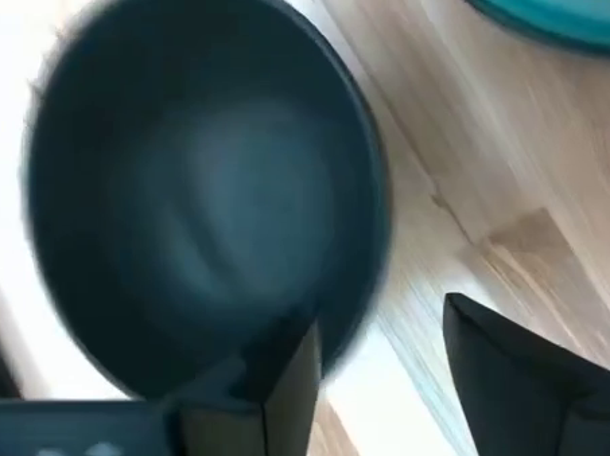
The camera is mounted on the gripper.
To line the gripper up with the black bowl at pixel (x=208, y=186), it needs to move 7.1 cm left.
The black bowl has a depth from the camera of 20.0 cm.
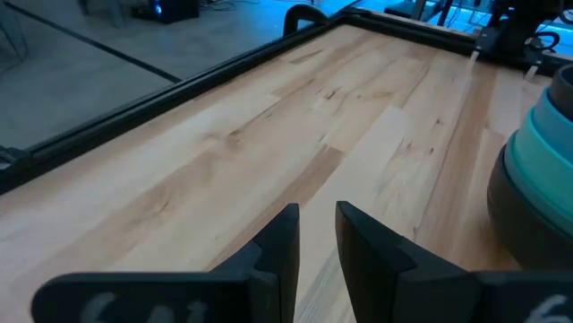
To line the gripper up with the black bowl at pixel (x=538, y=243), it needs to move 16.7 cm right.
The black bowl at pixel (x=538, y=243) has a depth from the camera of 20.4 cm.
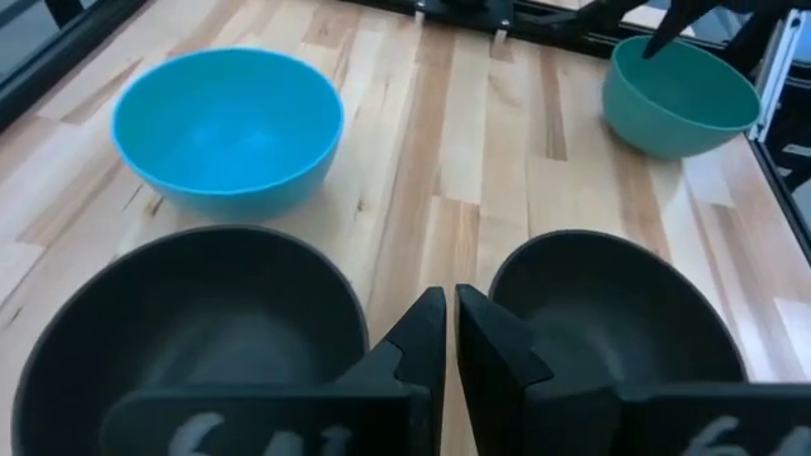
To line the gripper up with the blue bowl at pixel (x=229, y=115), it needs to move 15.9 cm left.
The blue bowl at pixel (x=229, y=115) has a depth from the camera of 33.7 cm.
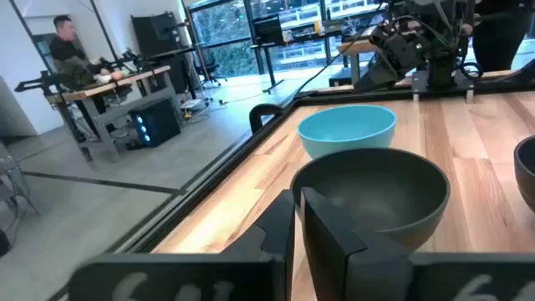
To line the gripper up with the black bowl at pixel (x=387, y=185), it needs to move 12.8 cm right.
The black bowl at pixel (x=387, y=185) has a depth from the camera of 31.9 cm.
